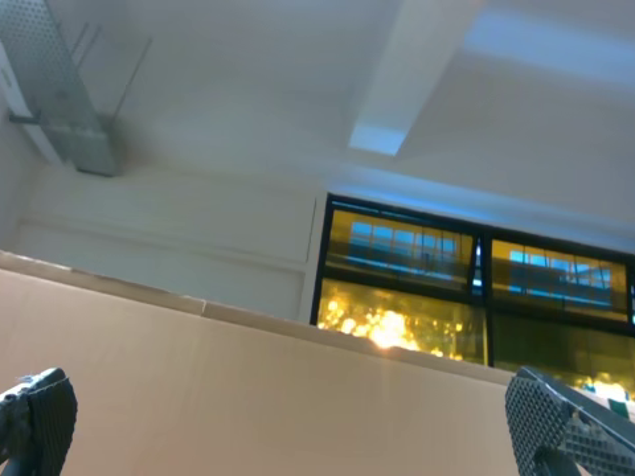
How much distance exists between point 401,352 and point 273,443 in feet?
1.067

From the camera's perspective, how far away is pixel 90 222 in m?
2.549

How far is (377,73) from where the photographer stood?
6.790 feet

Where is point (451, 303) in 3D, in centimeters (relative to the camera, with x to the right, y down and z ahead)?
(83.3, 40.8, 271.6)

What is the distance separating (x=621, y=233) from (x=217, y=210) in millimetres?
2515

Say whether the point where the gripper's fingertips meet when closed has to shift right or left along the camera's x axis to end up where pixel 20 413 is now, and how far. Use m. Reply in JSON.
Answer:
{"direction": "left", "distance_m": 0.047}

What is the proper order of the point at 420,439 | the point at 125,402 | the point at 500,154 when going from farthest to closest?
the point at 500,154
the point at 420,439
the point at 125,402

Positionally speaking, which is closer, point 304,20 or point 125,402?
point 125,402

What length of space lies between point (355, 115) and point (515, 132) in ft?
3.049

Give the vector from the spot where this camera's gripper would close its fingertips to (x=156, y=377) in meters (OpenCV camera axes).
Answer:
(-0.301, 0.232, 0.704)

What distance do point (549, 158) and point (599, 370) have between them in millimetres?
1304

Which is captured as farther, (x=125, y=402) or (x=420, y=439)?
(x=420, y=439)

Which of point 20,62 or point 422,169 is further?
point 422,169

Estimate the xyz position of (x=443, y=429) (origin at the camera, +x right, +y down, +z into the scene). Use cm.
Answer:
(25.7, 39.1, 88.6)

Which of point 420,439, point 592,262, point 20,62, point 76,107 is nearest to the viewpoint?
point 420,439

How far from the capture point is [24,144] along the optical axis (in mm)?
2521

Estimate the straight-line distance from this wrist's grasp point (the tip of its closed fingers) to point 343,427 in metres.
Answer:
0.823

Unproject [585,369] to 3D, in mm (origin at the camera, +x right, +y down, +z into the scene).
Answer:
(1591, 784, 2612)

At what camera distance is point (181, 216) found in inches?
104.10

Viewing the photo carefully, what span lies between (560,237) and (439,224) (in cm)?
76.5

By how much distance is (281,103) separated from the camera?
2.529 m

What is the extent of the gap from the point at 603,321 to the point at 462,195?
118.0cm

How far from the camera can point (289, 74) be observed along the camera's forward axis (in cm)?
241.4

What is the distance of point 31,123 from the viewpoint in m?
2.393

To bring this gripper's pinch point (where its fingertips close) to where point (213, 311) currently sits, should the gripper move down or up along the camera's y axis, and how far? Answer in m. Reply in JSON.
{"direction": "down", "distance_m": 0.117}

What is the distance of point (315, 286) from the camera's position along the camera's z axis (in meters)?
2.574

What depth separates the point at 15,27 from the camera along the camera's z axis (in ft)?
6.237
